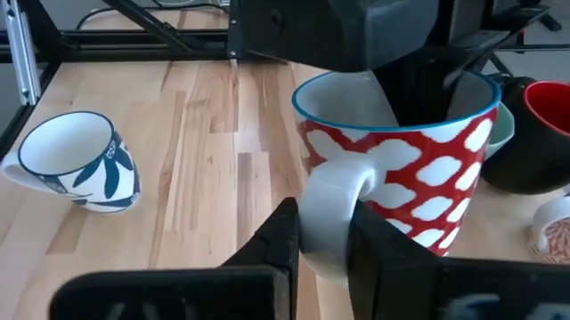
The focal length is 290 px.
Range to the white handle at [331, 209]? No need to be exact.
9 cm
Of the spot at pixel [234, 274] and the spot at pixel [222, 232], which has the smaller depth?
The spot at pixel [234, 274]
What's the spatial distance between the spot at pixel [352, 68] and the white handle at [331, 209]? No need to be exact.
4 cm
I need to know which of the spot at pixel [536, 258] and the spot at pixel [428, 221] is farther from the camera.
The spot at pixel [536, 258]
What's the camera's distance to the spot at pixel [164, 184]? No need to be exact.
38 cm
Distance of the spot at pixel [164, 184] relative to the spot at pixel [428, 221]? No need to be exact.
34 cm
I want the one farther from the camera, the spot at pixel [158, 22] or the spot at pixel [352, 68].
The spot at pixel [158, 22]
